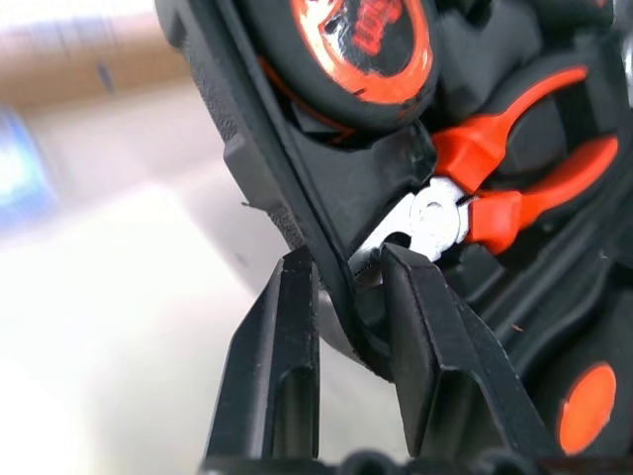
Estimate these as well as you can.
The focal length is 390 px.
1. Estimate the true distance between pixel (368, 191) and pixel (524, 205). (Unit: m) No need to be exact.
0.06 m
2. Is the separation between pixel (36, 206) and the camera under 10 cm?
no
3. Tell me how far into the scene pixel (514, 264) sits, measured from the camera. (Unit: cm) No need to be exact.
13 cm
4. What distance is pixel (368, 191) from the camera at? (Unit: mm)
109 mm
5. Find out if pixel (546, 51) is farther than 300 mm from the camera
no
